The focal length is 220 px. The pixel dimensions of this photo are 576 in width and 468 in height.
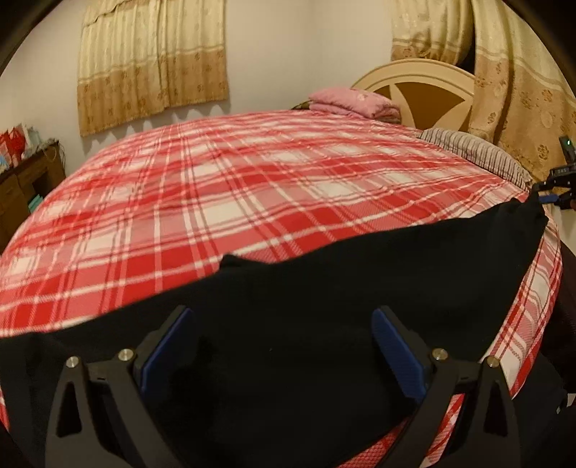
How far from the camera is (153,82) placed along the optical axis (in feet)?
4.361

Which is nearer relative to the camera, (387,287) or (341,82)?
(387,287)

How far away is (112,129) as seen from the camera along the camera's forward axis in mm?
1463

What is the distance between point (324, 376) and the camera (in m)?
0.105

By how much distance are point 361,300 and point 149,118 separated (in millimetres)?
2335

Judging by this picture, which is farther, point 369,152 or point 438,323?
point 369,152

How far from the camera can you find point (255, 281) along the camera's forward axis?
0.153m

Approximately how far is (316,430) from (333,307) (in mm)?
80

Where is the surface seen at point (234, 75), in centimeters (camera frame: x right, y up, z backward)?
(-47.3, 169.6, -169.3)

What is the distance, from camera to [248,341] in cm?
12.4

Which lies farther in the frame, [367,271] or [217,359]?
[367,271]

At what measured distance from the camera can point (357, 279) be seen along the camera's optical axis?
154 millimetres

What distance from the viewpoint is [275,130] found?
0.674 m

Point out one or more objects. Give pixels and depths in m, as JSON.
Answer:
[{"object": "bed", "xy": [216, 188], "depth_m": 0.319}]

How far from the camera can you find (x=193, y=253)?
0.206 meters

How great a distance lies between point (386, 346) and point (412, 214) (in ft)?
0.809

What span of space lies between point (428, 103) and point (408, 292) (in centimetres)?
157.9

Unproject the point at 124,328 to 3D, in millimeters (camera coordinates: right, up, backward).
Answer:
(-115, -61, -123)
